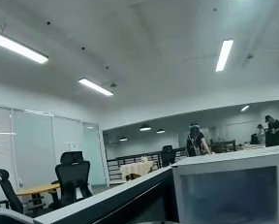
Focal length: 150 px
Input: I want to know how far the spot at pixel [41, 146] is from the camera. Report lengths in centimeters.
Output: 364 centimeters from the camera.
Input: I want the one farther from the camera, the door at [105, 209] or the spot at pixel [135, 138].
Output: Farther: the spot at pixel [135, 138]
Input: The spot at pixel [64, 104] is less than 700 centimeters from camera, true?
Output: Yes.
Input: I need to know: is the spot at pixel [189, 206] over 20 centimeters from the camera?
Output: Yes.
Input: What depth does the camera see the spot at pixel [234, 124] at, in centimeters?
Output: Roughly 458 centimeters.
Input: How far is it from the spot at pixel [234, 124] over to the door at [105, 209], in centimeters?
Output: Close to 560 centimeters.
